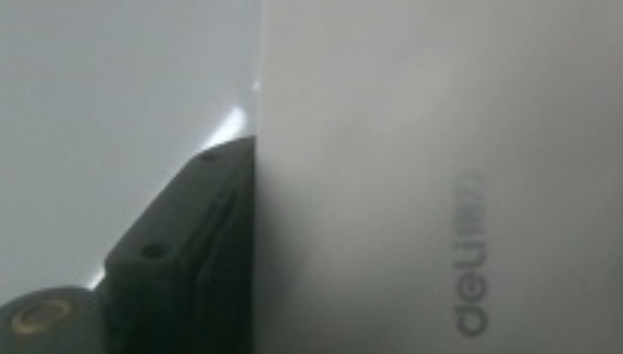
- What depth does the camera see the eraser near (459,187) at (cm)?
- 8.8 centimetres
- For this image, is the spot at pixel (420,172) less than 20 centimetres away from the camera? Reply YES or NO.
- YES
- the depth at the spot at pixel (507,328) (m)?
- 0.085 metres
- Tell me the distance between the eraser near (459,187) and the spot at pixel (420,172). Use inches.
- 0.2 inches
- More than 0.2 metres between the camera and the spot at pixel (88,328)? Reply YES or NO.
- NO
